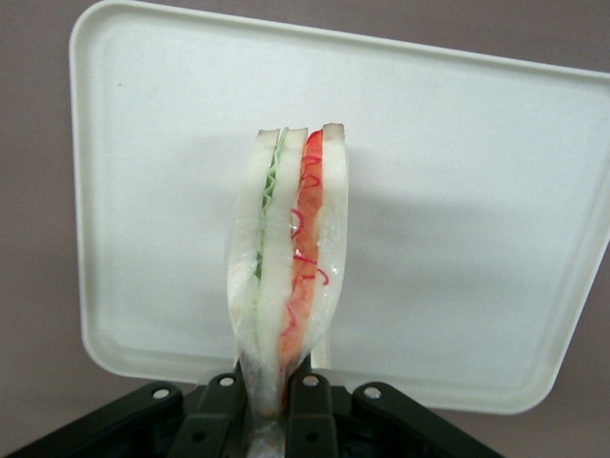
Sorting detections by x descending, would the tray at (479, 153) come after or before an object sitting exactly at the image centre? Answer: Before.
The tray at (479, 153) would fall on which page of a book spread, left or right, if the image is printed as-is? Answer: Right.
